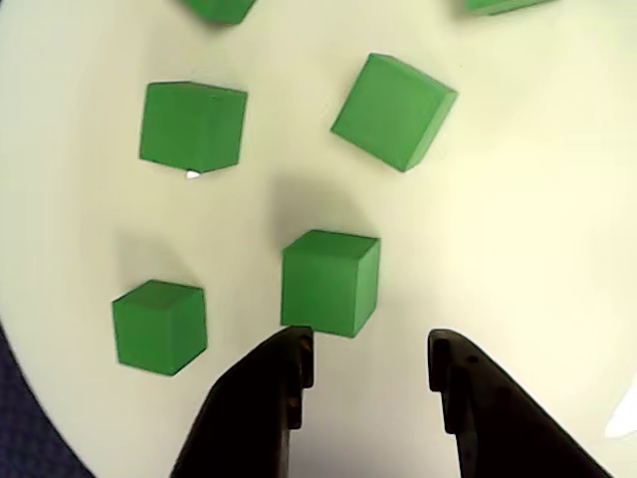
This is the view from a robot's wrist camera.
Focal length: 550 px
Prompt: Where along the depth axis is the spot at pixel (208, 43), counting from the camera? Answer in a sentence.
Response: Looking through the camera, the spot at pixel (208, 43) is about 16 centimeters away.

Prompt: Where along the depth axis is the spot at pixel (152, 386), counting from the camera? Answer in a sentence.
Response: Looking through the camera, the spot at pixel (152, 386) is about 19 centimeters away.

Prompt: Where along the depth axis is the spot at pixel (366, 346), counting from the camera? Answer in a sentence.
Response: Looking through the camera, the spot at pixel (366, 346) is about 17 centimeters away.

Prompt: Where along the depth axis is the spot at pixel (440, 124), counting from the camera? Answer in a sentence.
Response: Looking through the camera, the spot at pixel (440, 124) is about 14 centimeters away.

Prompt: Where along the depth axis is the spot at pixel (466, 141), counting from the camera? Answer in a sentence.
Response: Looking through the camera, the spot at pixel (466, 141) is about 15 centimeters away.

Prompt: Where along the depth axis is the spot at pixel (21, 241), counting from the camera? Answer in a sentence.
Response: Looking through the camera, the spot at pixel (21, 241) is about 18 centimeters away.

